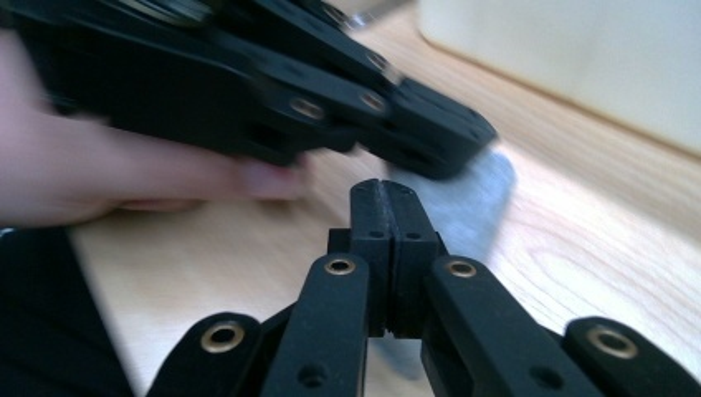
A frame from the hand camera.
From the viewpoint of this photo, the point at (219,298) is 141 mm away.
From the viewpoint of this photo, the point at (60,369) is 185 mm away.
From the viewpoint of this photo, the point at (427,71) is 212 mm away.
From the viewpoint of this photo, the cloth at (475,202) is 104 mm away.
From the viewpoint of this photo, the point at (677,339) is 113 mm away.
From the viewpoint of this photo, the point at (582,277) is 128 mm away.
